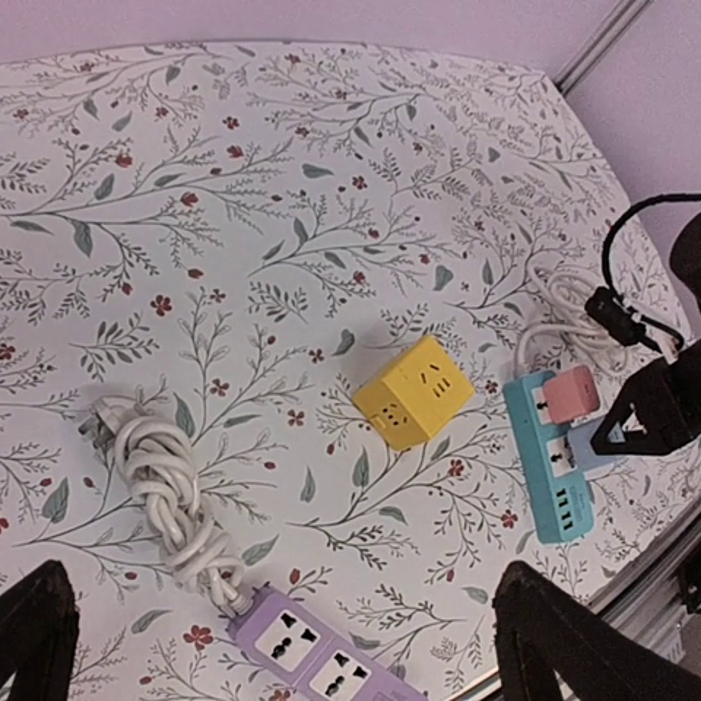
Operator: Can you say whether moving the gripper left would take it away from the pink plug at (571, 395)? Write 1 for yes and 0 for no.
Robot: 1
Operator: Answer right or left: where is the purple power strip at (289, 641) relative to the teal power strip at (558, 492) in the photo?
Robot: Left
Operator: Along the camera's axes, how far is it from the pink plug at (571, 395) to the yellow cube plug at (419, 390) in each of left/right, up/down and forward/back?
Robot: 0.152 m left, then 0.011 m up, then 0.035 m back
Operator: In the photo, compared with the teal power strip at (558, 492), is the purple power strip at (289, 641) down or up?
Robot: Down
